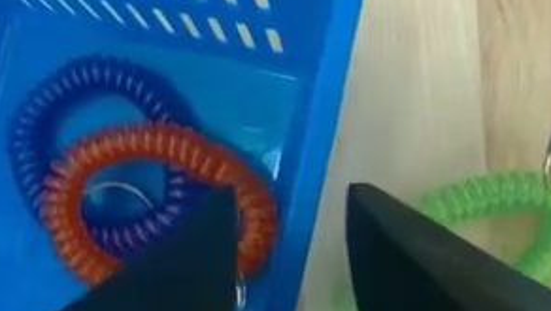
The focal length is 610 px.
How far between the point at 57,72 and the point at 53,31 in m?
0.014

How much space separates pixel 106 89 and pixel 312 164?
81mm

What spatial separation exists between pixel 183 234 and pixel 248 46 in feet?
0.238

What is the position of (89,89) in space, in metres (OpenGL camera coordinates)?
(-0.050, 0.018, -0.160)

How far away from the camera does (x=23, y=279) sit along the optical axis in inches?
6.46

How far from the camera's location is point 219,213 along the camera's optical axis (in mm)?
91

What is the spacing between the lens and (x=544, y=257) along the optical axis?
0.469 feet

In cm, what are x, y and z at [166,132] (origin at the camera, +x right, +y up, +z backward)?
(-2.5, 0.5, -14.0)

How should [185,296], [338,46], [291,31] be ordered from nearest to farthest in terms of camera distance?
[185,296], [338,46], [291,31]

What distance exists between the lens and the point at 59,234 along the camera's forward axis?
0.476 feet

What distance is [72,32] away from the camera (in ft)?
0.538

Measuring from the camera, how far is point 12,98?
16.6 cm

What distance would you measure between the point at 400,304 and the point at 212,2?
74mm

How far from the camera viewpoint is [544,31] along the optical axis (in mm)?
146

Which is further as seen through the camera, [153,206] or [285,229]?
[153,206]

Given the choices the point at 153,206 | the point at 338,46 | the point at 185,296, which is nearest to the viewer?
the point at 185,296

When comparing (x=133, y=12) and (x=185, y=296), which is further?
(x=133, y=12)

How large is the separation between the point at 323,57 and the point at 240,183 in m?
0.047

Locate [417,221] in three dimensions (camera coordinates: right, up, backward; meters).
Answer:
(0.020, -0.009, -0.091)

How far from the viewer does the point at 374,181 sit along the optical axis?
0.496 ft

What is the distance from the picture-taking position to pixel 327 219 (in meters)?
0.153

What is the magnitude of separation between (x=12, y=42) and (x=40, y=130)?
0.028m

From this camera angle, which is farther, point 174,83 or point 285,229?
point 174,83
